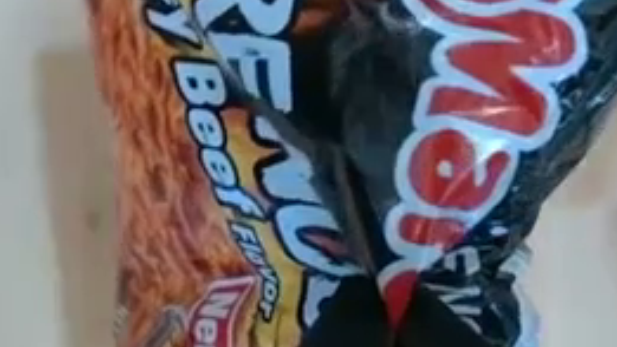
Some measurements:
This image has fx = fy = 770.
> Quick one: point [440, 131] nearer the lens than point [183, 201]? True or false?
True.
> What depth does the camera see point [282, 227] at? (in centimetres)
11.1
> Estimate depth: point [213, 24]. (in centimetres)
11.0
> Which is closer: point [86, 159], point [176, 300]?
point [176, 300]
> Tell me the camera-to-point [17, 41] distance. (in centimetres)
24.1
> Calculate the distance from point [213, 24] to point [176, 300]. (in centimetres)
5.0
